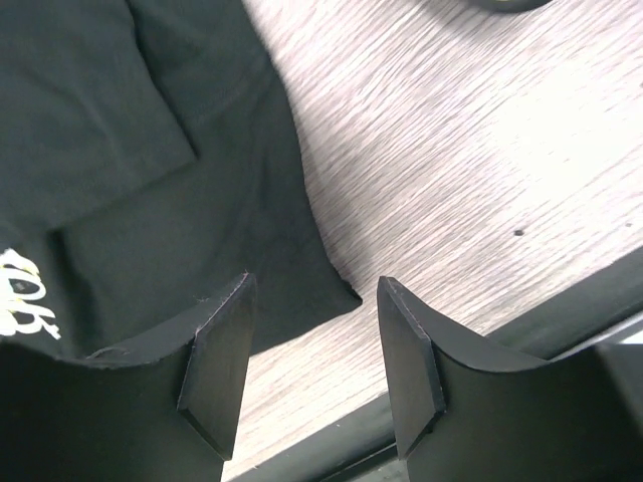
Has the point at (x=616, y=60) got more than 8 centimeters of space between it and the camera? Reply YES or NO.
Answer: YES
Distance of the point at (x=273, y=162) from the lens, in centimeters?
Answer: 20.8 centimeters
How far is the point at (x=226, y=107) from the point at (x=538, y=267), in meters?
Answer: 0.179 meters
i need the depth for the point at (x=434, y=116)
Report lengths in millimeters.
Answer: 189 millimeters
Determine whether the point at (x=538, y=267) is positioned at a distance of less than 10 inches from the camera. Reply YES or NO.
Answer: YES
